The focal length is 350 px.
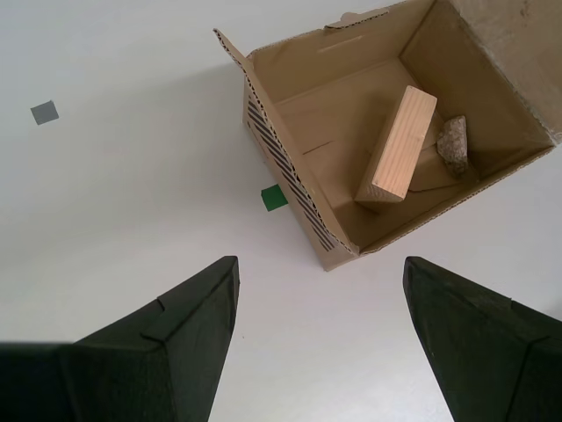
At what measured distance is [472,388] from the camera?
0.07 meters

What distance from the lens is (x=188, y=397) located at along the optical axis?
6.9 cm

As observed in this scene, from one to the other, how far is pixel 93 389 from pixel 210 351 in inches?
1.60

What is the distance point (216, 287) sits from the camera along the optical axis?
8.2 centimetres

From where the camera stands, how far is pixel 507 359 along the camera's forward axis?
6.1cm

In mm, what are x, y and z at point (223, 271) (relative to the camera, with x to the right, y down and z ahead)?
(-17, 16, 91)

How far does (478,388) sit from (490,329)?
0.047 feet

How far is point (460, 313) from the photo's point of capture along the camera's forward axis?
7.5cm

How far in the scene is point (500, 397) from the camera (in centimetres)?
6.3

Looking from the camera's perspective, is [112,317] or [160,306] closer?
[160,306]

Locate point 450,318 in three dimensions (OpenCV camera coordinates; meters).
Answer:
(0.037, 0.024, 0.078)

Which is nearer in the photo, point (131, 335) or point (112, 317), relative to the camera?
point (131, 335)

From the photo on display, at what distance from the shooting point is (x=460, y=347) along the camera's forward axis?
7.5 cm

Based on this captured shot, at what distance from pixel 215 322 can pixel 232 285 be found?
0.050ft

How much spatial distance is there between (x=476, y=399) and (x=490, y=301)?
0.02 metres

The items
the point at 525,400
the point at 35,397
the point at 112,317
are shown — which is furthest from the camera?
the point at 112,317

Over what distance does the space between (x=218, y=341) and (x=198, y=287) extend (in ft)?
0.05

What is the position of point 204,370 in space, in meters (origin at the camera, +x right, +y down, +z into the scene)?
(-0.019, 0.035, 0.077)

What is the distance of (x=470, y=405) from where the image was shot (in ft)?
0.24

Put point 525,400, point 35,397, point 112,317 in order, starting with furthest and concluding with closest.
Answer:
point 112,317, point 525,400, point 35,397

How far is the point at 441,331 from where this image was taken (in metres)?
0.08
